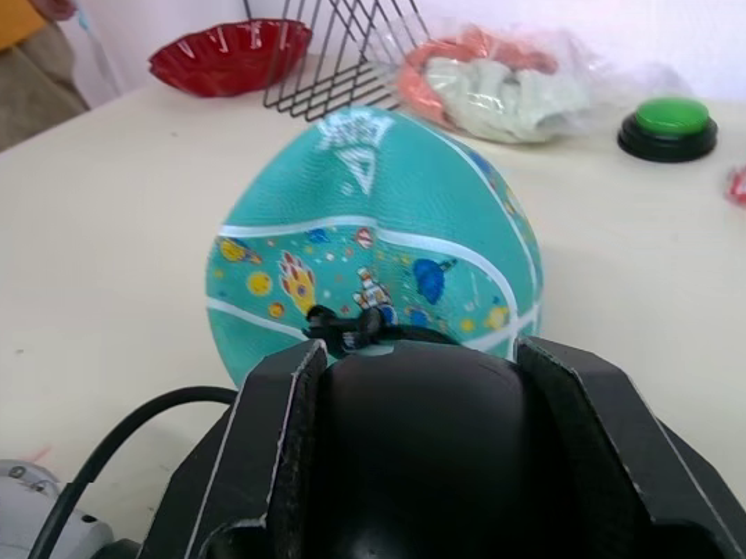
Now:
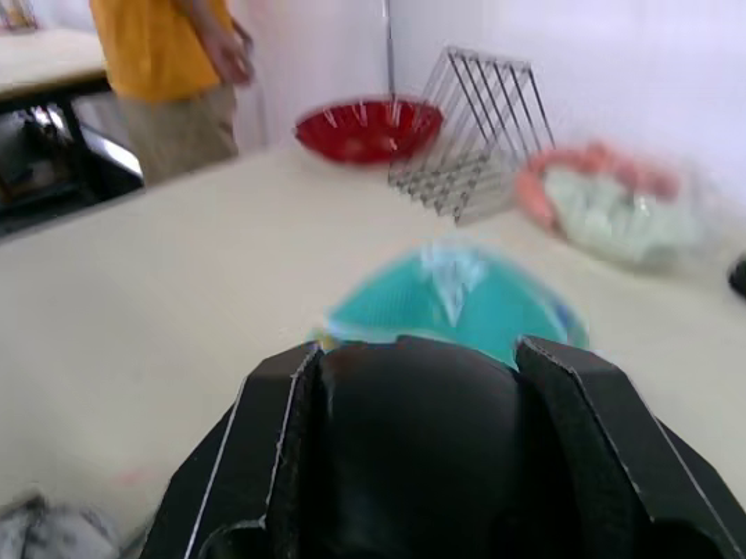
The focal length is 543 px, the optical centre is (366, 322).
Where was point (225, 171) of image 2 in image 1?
[74, 122]
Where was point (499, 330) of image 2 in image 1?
[421, 187]
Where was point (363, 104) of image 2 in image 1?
[221, 30]
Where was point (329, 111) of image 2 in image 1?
[184, 42]
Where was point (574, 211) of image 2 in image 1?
[462, 98]
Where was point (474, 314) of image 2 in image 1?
[390, 176]
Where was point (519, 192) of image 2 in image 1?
[401, 89]
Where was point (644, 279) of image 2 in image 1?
[541, 153]
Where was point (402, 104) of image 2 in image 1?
[261, 22]
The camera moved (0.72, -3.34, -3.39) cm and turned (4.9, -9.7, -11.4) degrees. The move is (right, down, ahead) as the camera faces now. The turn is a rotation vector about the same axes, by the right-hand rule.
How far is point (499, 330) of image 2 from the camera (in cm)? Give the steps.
Same point in image 1: (421, 187)
Lens distortion: small
Without the rotation = (421, 187) rotated by (-4.9, 9.7, 11.4) degrees = (536, 254)
Shift in y = 254 − 330 = -76 px
Pixels from centre = 254 − 322 = -68 px
Depth = (focal length × move down − pixels from centre × move ahead) / shift = (543 × (-3.34) − (-68) × (-3.39)) / (-76) = (-1813.62 − 230.52) / (-76) = -2044.14 / (-76) = 26.9 cm
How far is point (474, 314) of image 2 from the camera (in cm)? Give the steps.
Same point in image 1: (390, 176)
Lens distortion: small
Without the rotation = (390, 176) rotated by (-4.9, 9.7, 11.4) degrees = (506, 238)
Shift in y = 238 − 314 = -76 px
Pixels from centre = 238 − 322 = -84 px
Depth = (focal length × move down − pixels from centre × move ahead) / shift = (543 × (-3.34) − (-84) × (-3.39)) / (-76) = (-1813.62 − 284.76) / (-76) = -2098.38 / (-76) = 27.6 cm
